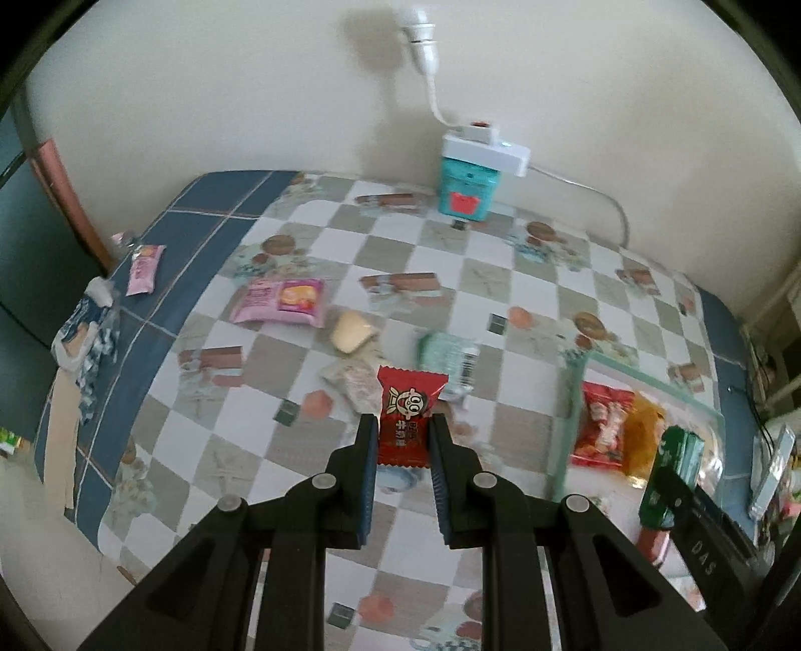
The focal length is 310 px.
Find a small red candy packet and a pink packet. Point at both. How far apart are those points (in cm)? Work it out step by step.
Small red candy packet: at (410, 392), depth ≈ 12.0 cm
Pink packet: at (290, 301), depth ≈ 29.9 cm
Offset across the image ≈ 13.1 cm
Depth offset = 29.9 - 12.0 = 17.9 cm
Straight-line distance = √(offset across the image² + depth offset²) = √(13.1² + 17.9²) = 22.2 cm
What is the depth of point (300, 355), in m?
0.31
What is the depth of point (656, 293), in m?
0.37
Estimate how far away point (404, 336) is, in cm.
32.2
